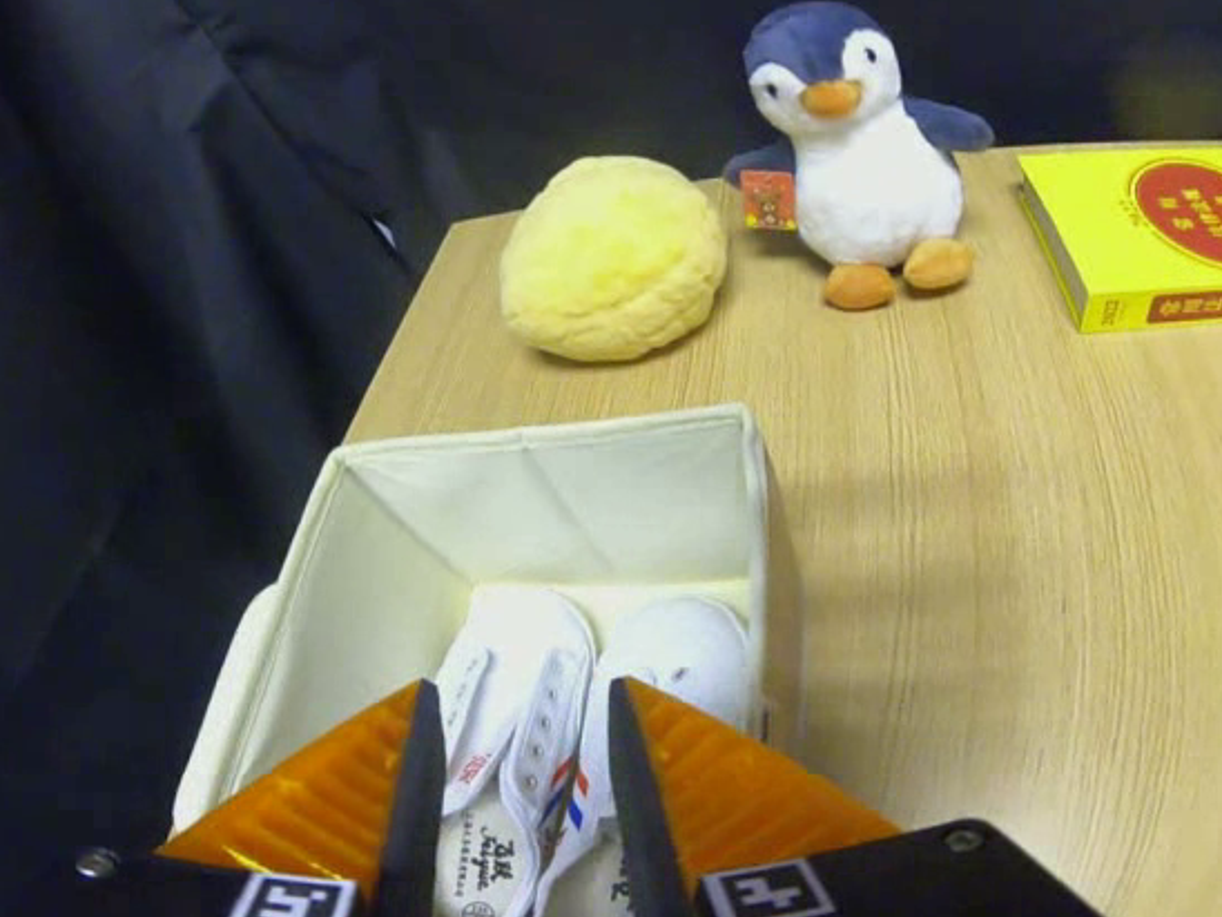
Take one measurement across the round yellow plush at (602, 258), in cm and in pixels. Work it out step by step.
Physical span ≈ 14.7 cm
Edges: (502, 258), (723, 258)
Span in pixels = 723 − 502 = 221 px
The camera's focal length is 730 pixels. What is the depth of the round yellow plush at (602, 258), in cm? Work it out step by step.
Depth = focal length × physical span ÷ span in pixels = 730 × 14.7 ÷ 221 = 48.6 cm
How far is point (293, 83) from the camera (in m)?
0.795
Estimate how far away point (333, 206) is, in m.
0.908
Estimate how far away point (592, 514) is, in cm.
31.1
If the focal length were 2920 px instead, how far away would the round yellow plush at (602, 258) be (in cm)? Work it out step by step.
Depth = focal length × physical span ÷ span in pixels = 2920 × 14.7 ÷ 221 = 194.2 cm
